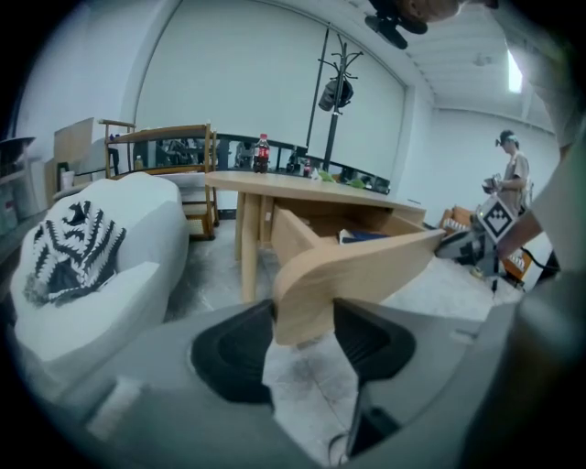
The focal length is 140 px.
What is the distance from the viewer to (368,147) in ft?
5.46

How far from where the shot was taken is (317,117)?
4.035ft

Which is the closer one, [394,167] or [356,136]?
[356,136]

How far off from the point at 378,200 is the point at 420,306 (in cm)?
70.6

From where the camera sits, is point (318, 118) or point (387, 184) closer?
point (318, 118)

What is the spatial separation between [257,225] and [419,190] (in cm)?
354.3

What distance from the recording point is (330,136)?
2.961 ft

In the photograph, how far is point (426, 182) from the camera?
7.752ft

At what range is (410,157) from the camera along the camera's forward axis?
1846mm

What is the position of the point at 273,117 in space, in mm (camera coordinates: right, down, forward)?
(-256, -1061, 1078)

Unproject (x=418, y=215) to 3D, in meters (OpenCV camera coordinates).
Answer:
(0.514, -0.062, 0.490)

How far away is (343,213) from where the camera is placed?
1.470 ft

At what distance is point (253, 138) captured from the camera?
1132 mm

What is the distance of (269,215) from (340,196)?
130 millimetres

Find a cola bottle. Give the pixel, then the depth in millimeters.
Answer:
[262,155], 487 millimeters

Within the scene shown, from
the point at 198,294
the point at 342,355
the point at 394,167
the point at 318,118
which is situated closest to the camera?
the point at 342,355

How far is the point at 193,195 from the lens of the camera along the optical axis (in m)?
0.93

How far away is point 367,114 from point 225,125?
1.74 meters
